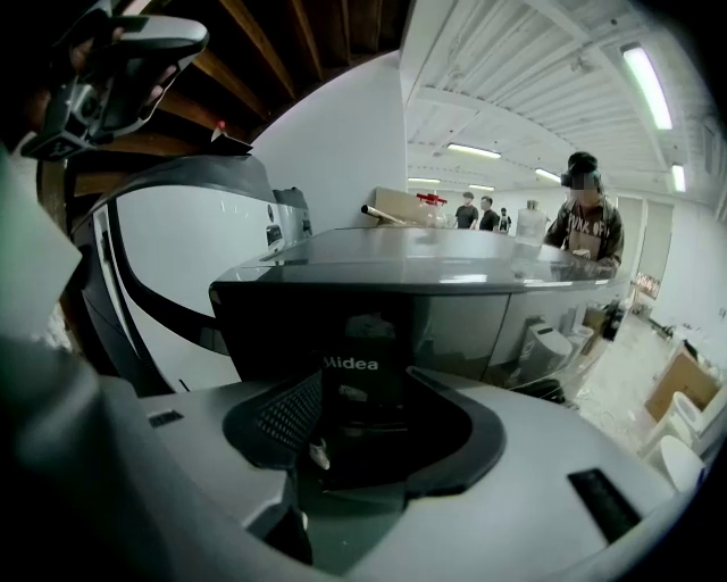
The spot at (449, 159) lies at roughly 341.7 cm from the camera.
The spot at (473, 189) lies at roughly 445.3 cm from the camera.
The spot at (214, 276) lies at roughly 27.0 cm from the camera.
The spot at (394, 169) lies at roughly 127.1 cm from the camera.
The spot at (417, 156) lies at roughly 349.1 cm from the camera.
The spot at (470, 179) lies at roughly 407.7 cm from the camera.
